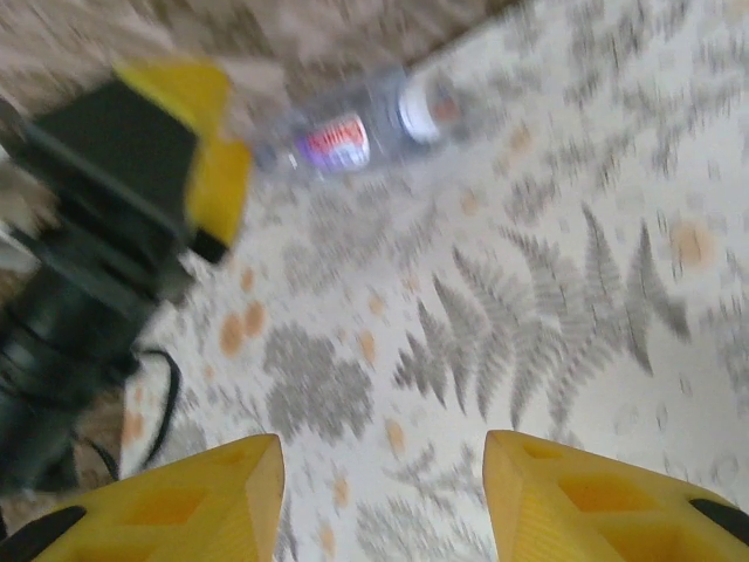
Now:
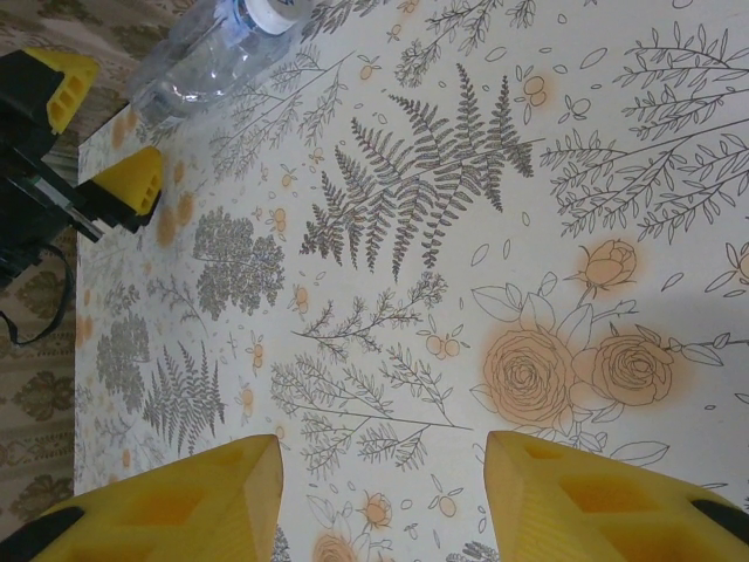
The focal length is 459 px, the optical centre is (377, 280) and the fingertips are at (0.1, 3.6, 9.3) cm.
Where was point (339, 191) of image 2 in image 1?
[442, 326]
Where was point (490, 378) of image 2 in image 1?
out of view
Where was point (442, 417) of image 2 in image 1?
out of view
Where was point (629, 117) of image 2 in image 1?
out of view
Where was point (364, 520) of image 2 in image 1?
out of view
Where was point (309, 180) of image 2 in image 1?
[403, 309]
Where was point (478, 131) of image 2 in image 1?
[614, 283]
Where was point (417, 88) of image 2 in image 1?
[533, 228]
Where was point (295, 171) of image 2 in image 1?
[385, 297]
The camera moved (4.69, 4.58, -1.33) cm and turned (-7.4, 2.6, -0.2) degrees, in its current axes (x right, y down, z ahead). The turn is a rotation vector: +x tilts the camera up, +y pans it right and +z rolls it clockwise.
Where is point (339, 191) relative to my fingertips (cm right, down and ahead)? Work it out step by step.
Same point in image 1: (442, 326)
Lens distortion: small
Without the rotation = (442, 326) rotated by (7.4, -2.6, 0.2) degrees = (421, 267)
Parallax in x = 421 - 339 = 82 px
Pixels from centre = 421 - 377 = 44 px
Depth = (focal length * move right - pixels from centre * move ahead) / parallax = (459 * 4.69 - 44 * (-1.33)) / 82 = (2152.71 - (-58.52)) / 82 = 2211.23 / 82 = 27.0 cm
Right of the camera = (x - centre x) * depth / focal length = (339 - 377) * 27.0 / 459 = -2.2 cm
Down from the camera = (y - centre y) * depth / focal length = (191 - 280) * 27.0 / 459 = -5.2 cm
From the fingertips = (right, down, depth) - fingertips = (-2.2, -5.2, 27.0) - (0.1, 3.6, 9.3) = (-2.3, -8.8, 17.7) cm
Would the fingertips close on that exact spot? no
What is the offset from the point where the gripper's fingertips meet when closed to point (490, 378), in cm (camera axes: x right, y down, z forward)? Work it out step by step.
Same point in image 1: out of view, so can't triangulate
Depth ~ 20.6 cm
Right of the camera = (x - centre x) * depth / focal length = (490 - 377) * 20.6 / 459 = 5.1 cm
Down from the camera = (y - centre y) * depth / focal length = (378 - 280) * 20.6 / 459 = 4.4 cm
From the fingertips = (right, down, depth) - fingertips = (5.1, 4.4, 20.6) - (0.1, 3.6, 9.3) = (5.0, 0.8, 11.3) cm
Would the fingertips close on that exact spot? no
